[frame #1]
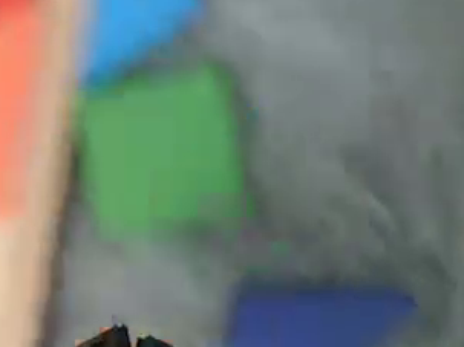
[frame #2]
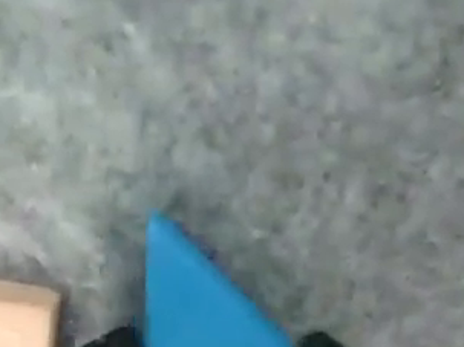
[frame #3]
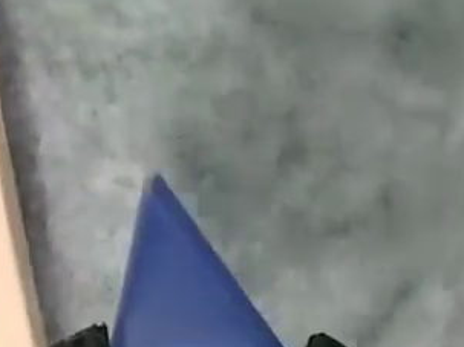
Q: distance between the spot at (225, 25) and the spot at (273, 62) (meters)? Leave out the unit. 0.011
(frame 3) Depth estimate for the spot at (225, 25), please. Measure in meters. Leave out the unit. 0.128
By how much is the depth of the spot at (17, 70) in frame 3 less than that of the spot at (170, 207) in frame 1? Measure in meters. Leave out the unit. 0.034
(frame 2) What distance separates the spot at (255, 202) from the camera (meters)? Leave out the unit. 0.113
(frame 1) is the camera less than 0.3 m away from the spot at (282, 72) Yep
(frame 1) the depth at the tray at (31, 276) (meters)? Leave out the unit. 0.159
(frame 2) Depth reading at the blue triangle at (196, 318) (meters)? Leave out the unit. 0.113
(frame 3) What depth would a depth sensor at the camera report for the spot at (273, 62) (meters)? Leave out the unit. 0.131
